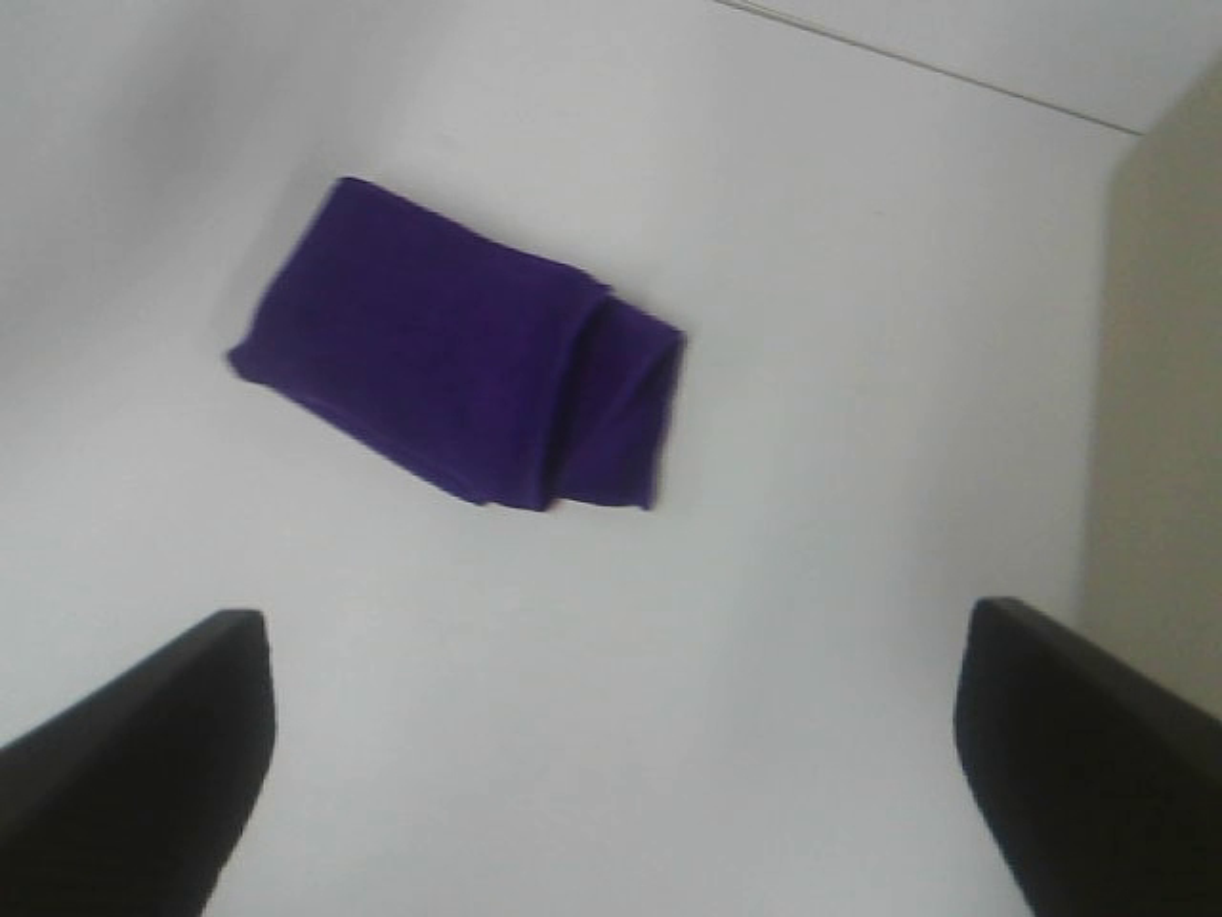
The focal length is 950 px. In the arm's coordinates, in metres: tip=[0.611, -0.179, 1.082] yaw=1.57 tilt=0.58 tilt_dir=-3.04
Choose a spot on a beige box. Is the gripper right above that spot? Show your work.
Beige box: pixel (1158, 344)
Going straight down, the gripper lands at: (638, 639)
Gap right in the image ~ 0.220 m
Gap up in the image ~ 0.123 m
Image right, in the arm's axes = (cos(yaw), sin(yaw)) = (cos(1.57), sin(1.57)) = (0.001, 1.000)
Image up, in the arm's axes = (-sin(yaw), cos(yaw)) = (-1.000, 0.001)
Move = gap right * image right + gap up * image up = 0.220 * (0.001, 1.000) + 0.123 * (-1.000, 0.001) = (-0.123, 0.220) m
Target = tip + move = (0.611, -0.179) + (-0.123, 0.220) = (0.488, 0.041) m
Length of the move = sqrt((-0.123)**2 + 0.220**2) = 0.252 m
Lined up (within 0.02 m)? 0.252 >= 0.02, so no
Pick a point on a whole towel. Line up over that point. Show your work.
Whole towel: pixel (459, 348)
Going straight down, the gripper lands at: (638, 639)
Gap right in the image ~ -0.085 m
Gap up in the image ~ 0.135 m
Image right, in the arm's axes = (cos(yaw), sin(yaw)) = (cos(1.57), sin(1.57)) = (0.001, 1.000)
Image up, in the arm's axes = (-sin(yaw), cos(yaw)) = (-1.000, 0.001)
Move = gap right * image right + gap up * image up = -0.085 * (0.001, 1.000) + 0.135 * (-1.000, 0.001) = (-0.135, -0.085) m
Target = tip + move = (0.611, -0.179) + (-0.135, -0.085) = (0.476, -0.264) m
Length of the move = sqrt((-0.135)**2 + (-0.085)**2) = 0.160 m
Lined up before moving (within 0.02 m)? 0.160 >= 0.02, so no
